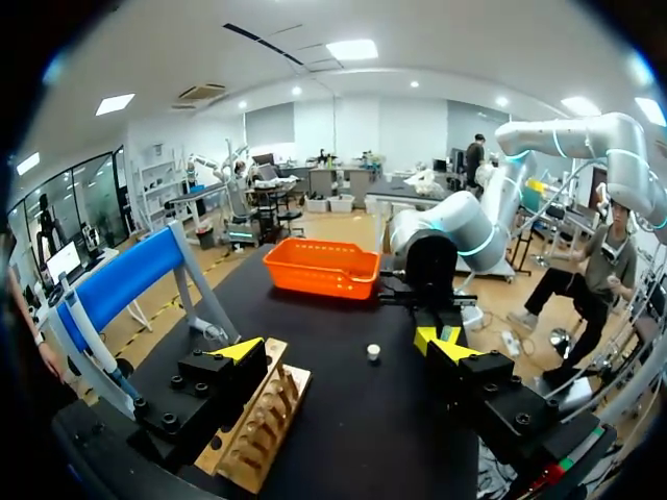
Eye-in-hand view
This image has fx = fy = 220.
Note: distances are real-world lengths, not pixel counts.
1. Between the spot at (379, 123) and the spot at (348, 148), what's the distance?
From the spot at (379, 123) to the spot at (348, 148) it is 37.5 inches.
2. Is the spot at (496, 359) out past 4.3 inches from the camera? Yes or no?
no
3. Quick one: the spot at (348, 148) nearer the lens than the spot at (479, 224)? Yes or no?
no
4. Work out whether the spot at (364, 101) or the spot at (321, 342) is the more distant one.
Of the two, the spot at (364, 101) and the spot at (321, 342), the farther is the spot at (364, 101).
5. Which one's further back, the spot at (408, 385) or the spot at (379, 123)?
In terms of distance to the camera, between the spot at (408, 385) and the spot at (379, 123) the larger belongs to the spot at (379, 123).
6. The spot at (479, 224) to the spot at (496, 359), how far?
As the crow flies, the spot at (479, 224) to the spot at (496, 359) is 14.9 inches.
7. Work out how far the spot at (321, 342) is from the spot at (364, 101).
The vector from the spot at (321, 342) to the spot at (364, 101) has a length of 207.4 inches.
